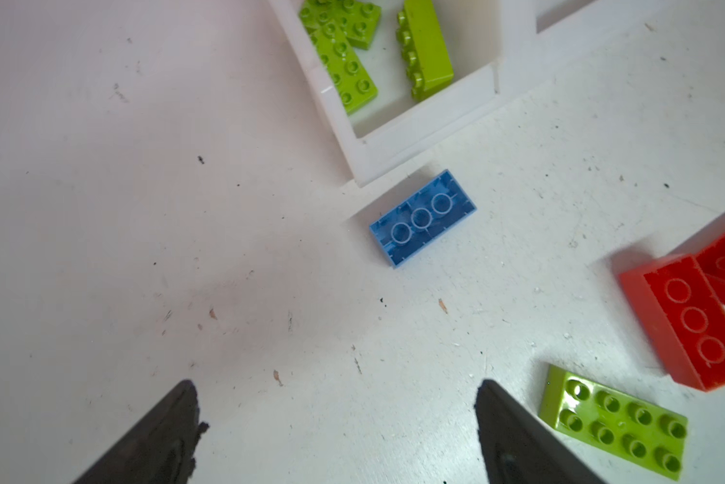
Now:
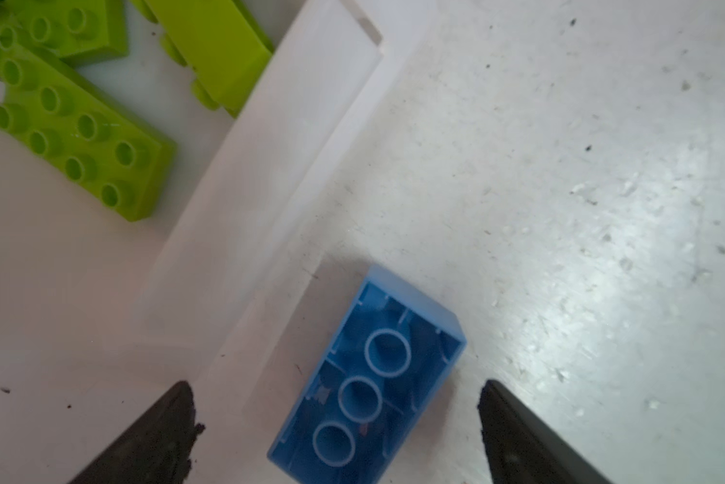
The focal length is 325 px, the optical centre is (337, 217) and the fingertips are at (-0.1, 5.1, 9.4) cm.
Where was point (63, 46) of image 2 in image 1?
[348, 32]
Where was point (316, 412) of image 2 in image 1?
[398, 217]
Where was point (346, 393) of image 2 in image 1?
[416, 213]
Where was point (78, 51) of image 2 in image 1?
[353, 37]
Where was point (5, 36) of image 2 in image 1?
[323, 15]
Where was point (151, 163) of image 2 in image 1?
[369, 96]
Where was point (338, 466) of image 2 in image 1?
[398, 243]
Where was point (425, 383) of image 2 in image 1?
[453, 219]
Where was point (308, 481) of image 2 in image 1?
[384, 242]
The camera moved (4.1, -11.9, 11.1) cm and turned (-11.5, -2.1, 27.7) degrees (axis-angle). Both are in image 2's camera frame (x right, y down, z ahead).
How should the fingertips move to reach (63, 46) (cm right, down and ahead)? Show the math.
In image 1: (348, 32)
Lens distortion: small, but non-square pixels can throw off triangulation
Depth by eye ~ 12.1 cm
Right of the camera ~ -10.2 cm
Down from the camera ~ -5.9 cm
From the fingertips = (right, down, depth) - fingertips = (-10.2, -5.9, 12.1) - (-0.1, 5.1, 9.4) = (-10.1, -11.0, 2.7) cm
Between the fingers? no
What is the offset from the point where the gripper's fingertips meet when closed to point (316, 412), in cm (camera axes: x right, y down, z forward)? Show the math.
In image 1: (398, 217)
Lens distortion: small
Corrected for the turn = (398, 217) rotated by (11.5, 2.1, -27.7) degrees = (389, 121)
Disparity in y = 121 - 412 = -291 px
Pixels from centre = 121 - 217 = -96 px
Depth = (focal length * move down - pixels from centre * move ahead) / disparity = (325 * (-11.9) - (-96) * 11.1) / (-291) = (-3867.5 - (-1065.6)) / (-291) = -2801.9 / (-291) = 9.6 cm
Right of the camera ~ -0.6 cm
Down from the camera ~ 5.4 cm
From the fingertips = (right, down, depth) - fingertips = (-0.6, 5.4, 9.6) - (-0.1, 5.1, 9.4) = (-0.5, 0.3, 0.2) cm
Between the fingers? yes
